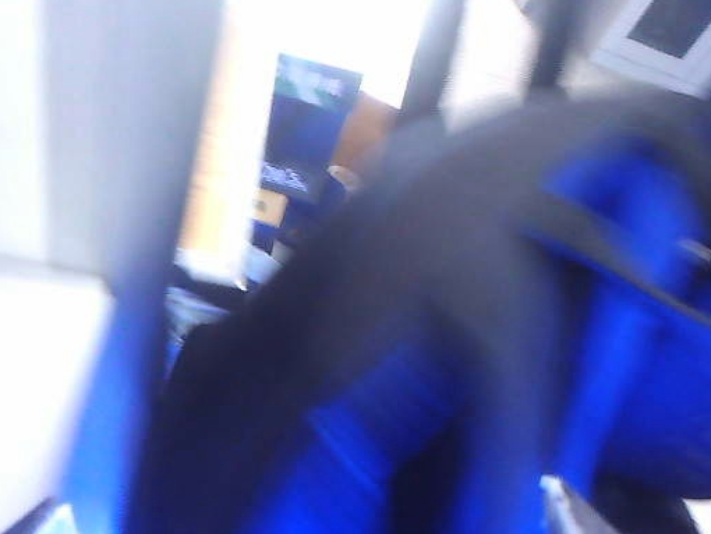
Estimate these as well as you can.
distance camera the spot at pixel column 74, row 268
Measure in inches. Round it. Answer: 10
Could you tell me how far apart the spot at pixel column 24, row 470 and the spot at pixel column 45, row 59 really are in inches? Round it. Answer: 5
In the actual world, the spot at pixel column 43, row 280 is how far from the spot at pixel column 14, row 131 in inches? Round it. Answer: 3
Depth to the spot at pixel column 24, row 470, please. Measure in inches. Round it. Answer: 8
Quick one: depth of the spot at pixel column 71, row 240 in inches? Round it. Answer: 10
